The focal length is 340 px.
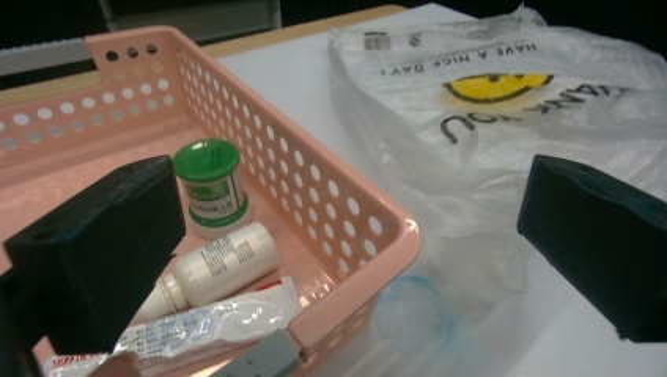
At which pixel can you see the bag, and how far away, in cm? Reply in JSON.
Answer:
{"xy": [504, 134], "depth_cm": 32.3}

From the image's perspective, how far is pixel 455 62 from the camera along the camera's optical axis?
0.423 metres

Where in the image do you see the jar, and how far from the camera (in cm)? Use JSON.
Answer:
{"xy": [208, 184], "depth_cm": 19.8}

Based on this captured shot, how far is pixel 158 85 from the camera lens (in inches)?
11.82

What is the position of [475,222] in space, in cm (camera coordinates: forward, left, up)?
(24.5, -10.4, -2.5)

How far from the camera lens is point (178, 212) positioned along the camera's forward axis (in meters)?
0.081

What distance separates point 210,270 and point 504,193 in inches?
8.75

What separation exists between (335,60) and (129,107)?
0.241 meters

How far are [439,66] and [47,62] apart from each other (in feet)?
1.266

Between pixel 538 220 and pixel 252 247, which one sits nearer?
pixel 538 220

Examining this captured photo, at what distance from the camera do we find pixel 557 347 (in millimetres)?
182

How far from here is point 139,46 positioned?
275 mm

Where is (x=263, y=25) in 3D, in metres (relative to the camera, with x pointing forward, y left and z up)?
(1.677, 0.339, 0.804)

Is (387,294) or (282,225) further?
(282,225)

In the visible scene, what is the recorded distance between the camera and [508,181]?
27.8 cm

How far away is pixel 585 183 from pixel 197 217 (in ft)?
0.668

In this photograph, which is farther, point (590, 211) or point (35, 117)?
point (35, 117)

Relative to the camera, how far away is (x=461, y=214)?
250mm

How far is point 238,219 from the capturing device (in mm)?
223
